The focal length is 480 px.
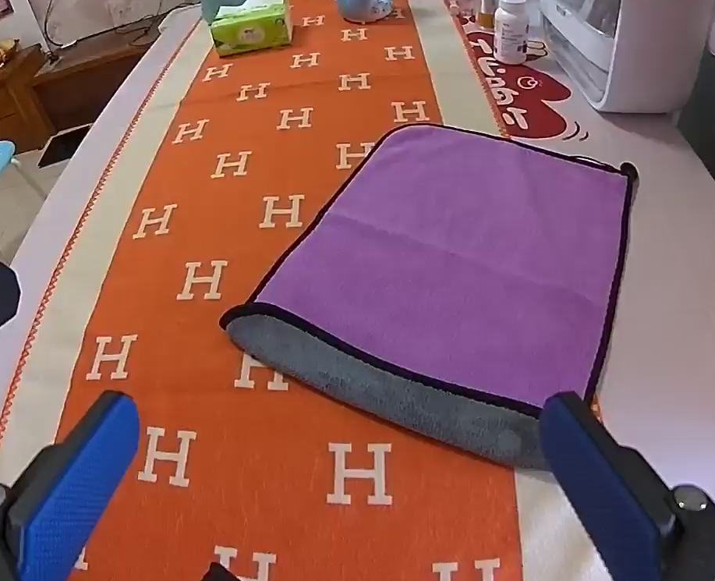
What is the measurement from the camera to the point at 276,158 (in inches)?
21.12

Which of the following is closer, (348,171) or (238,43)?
(348,171)

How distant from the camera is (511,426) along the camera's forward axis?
1.015ft

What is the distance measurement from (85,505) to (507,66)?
712mm

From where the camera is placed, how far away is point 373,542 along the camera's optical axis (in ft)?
0.939

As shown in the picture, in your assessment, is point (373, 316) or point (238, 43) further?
point (238, 43)

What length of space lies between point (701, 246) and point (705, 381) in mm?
158

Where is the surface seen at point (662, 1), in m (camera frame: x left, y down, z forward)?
(-0.346, -0.311, 0.376)

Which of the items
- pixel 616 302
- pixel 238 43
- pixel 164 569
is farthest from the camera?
pixel 238 43

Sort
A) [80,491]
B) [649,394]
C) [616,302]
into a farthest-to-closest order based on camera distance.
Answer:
1. [616,302]
2. [649,394]
3. [80,491]

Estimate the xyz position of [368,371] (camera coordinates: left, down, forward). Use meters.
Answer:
(-0.008, 0.061, 0.353)

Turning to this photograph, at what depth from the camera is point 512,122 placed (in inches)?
21.06

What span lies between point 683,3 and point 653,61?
0.088 meters

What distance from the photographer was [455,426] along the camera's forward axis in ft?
1.037

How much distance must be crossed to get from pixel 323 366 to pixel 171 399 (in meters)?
0.130

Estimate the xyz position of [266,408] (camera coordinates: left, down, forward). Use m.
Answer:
(0.069, 0.091, 0.354)

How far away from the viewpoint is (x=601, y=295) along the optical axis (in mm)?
375

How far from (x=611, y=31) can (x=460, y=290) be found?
366 mm

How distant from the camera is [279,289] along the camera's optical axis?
0.413 m

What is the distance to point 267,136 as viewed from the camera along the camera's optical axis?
56.5 cm

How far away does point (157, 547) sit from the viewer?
0.289 meters

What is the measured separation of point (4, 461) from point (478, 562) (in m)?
0.404
